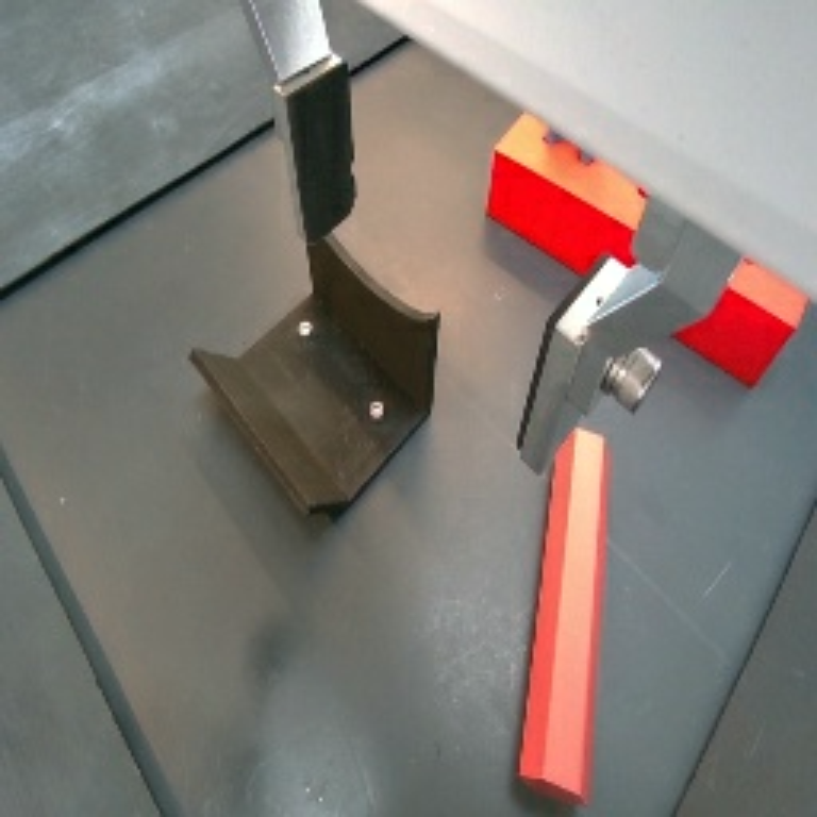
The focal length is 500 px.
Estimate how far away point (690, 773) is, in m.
0.250
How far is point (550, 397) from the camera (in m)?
0.121
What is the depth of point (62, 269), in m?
0.401
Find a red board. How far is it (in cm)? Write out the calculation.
Location: (556, 735)
Opposite edges: (537, 614), (601, 619)
Apparent span = √((601 - 537)² + (619 - 614)²) = 64 px
True span ≈ 3.2 cm
Distance from the camera = focal length · true span / apparent span = 500 · 3.2 / 64 = 25.0 cm
